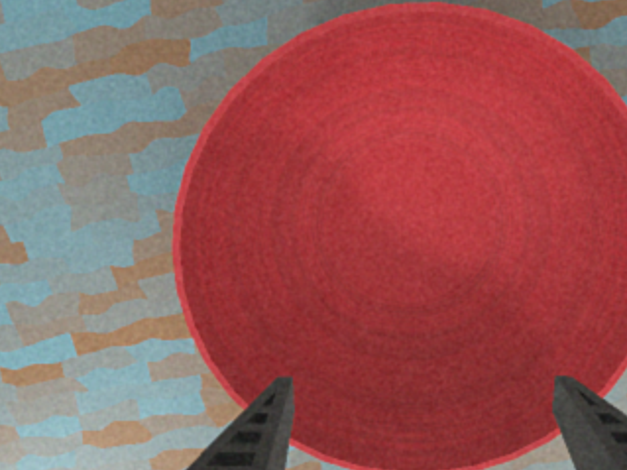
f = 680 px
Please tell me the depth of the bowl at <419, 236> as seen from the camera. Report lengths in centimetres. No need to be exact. Approximately 31 cm.
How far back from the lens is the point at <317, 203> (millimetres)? About 312 mm.
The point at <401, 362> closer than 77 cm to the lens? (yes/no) yes
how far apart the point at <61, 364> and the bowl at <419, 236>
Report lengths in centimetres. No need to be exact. It comes to 19 cm.
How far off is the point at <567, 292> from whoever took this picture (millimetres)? That's 290 mm.
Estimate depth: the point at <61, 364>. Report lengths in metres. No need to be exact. I'd say 0.35 m.
